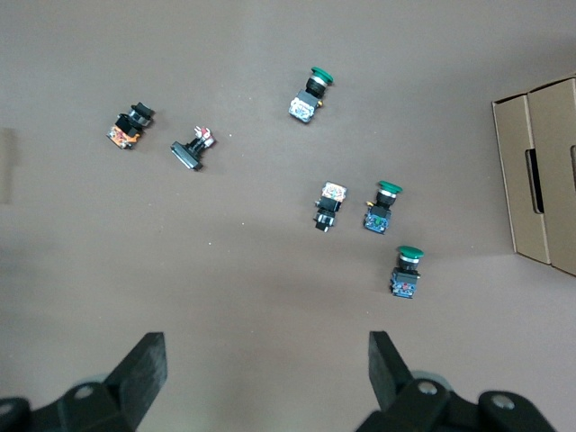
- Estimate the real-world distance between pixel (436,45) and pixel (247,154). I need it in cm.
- 33.4 cm
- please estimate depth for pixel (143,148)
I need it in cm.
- 57.6 cm
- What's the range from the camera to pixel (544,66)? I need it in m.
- 0.517 m
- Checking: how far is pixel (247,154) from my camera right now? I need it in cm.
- 56.5 cm
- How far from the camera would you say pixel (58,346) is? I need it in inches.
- 25.2 in
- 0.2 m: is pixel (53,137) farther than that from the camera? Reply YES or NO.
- YES
